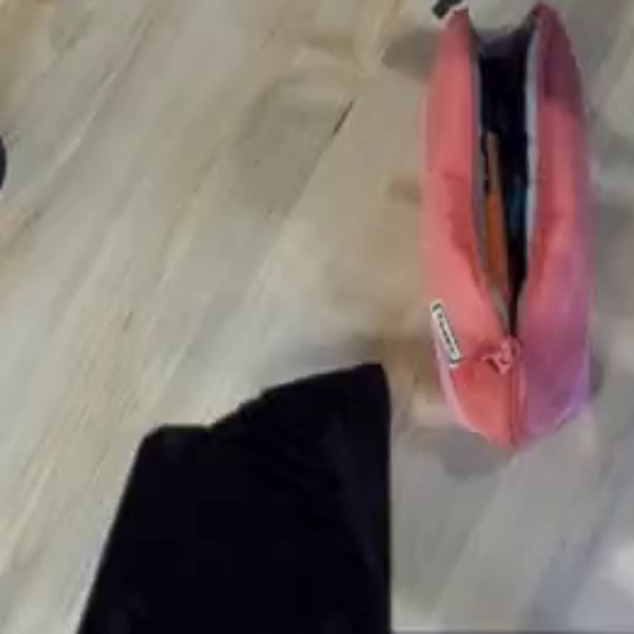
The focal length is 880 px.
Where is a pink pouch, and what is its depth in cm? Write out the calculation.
Pixel: (506, 171)
Opposite edges: (507, 35), (507, 445)
Span in pixels = 445 - 35 = 410 px
Actual span ≈ 22.4 cm
Depth = focal length × actual span / span in pixels = 880 × 22.4 / 410 = 48.1 cm
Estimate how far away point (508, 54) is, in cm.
48.4
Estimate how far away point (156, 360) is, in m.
0.53
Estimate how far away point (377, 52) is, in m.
0.54
